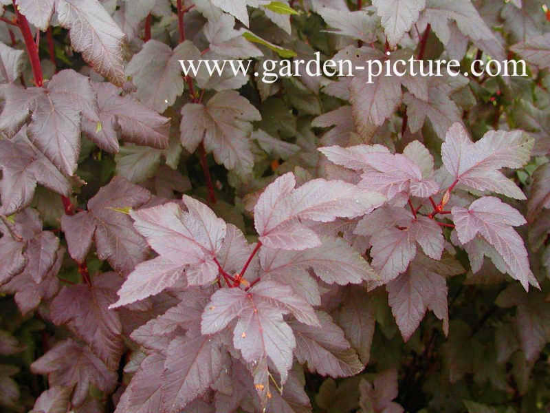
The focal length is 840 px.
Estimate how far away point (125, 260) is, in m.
0.533
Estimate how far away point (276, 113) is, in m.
0.714
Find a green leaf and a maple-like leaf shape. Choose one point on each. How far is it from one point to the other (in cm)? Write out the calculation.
Green leaf: at (269, 45), depth ≈ 60.8 cm
Maple-like leaf shape: at (309, 207), depth ≈ 45.8 cm
Gap across the image ≈ 11.9 cm
Depth gap = 60.8 - 45.8 = 15.0 cm
Straight-line distance = √(gap across the image² + depth gap²) = √(11.9² + 15.0²) = 19.1 cm
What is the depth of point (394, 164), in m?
0.500
